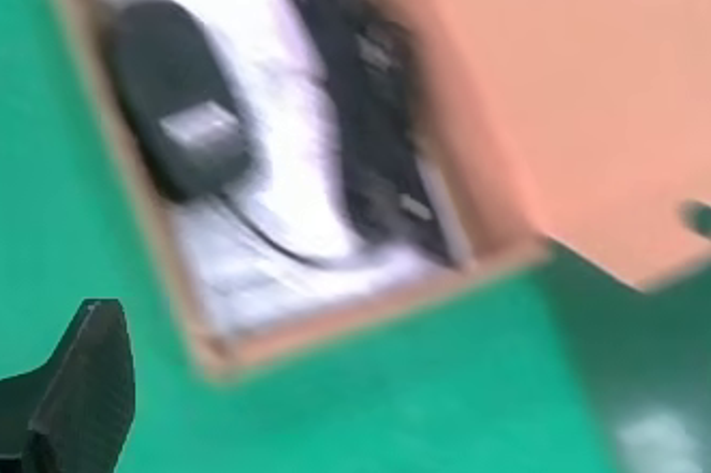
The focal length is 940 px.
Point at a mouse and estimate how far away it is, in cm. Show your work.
Pixel: (179, 102)
Edges: (134, 0), (220, 194)
Apparent size = √((220 − 134)² + (194 − 0)²) = 212 px
Real size ≈ 10.7 cm
Depth = focal length × real size / apparent size = 940 × 10.7 / 212 = 47.4 cm
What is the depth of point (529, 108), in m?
0.50
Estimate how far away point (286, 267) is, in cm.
48.5
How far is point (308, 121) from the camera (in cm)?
51.5
